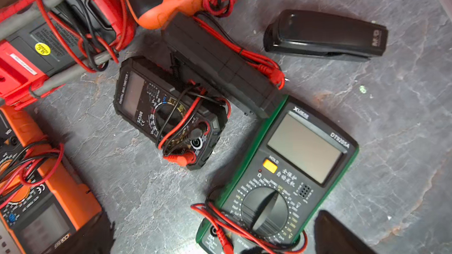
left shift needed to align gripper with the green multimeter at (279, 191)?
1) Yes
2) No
2)
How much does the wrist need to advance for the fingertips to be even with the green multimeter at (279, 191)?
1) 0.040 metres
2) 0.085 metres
2)
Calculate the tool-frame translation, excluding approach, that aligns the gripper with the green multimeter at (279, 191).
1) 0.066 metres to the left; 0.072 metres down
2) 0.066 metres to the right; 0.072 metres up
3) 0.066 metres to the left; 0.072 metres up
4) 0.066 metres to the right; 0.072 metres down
4)
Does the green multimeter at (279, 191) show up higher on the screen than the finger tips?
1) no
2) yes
2)
